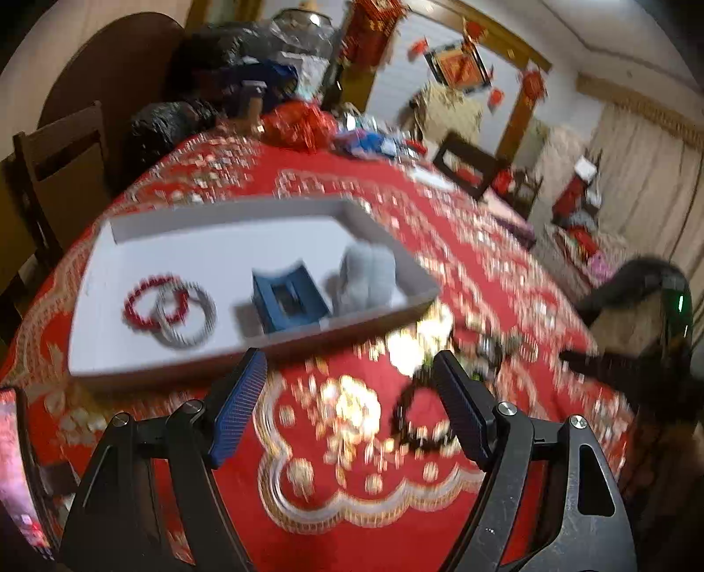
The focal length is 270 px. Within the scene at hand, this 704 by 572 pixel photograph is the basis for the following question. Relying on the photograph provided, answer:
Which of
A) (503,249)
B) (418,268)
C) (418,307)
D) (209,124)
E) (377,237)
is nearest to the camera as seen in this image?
(418,307)

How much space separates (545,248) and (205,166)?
3003 mm

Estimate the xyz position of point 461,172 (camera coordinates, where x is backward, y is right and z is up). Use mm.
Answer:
(-2721, 1296, 1323)

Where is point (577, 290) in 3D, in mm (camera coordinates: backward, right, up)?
(-1874, 2155, -24)

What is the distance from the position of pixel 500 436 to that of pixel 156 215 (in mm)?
361

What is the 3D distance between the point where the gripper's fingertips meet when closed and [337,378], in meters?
0.083

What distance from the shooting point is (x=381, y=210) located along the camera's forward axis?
471 millimetres

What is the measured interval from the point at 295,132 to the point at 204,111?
594mm

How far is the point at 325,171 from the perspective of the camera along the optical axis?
0.566 m

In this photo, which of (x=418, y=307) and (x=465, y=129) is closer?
(x=418, y=307)

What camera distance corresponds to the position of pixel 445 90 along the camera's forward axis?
2221 mm

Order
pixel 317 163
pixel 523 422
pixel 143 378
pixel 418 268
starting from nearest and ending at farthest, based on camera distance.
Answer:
pixel 523 422 < pixel 143 378 < pixel 418 268 < pixel 317 163

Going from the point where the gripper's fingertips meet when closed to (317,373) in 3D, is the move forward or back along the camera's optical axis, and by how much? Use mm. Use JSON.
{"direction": "forward", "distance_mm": 73}

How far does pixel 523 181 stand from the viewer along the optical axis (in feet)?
8.802

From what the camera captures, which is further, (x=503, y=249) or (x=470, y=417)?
(x=503, y=249)

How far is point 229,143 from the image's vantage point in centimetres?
61.1

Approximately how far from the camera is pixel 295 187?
457 mm

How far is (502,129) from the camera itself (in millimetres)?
2612

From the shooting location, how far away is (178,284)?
20.7 centimetres

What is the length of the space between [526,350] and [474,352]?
100 millimetres

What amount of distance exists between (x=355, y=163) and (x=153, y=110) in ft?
2.264

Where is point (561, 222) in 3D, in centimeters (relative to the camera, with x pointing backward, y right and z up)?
(-252.6, 264.8, 80.9)

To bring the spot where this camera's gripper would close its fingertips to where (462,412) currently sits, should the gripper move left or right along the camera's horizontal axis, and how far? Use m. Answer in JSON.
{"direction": "right", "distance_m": 0.039}

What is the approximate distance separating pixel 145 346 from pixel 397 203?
1.588ft

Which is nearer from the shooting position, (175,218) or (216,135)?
(175,218)

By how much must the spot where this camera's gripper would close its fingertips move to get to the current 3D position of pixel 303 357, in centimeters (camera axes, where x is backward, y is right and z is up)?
(-8.0, -3.5, -2.2)

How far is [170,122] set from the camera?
1.984ft
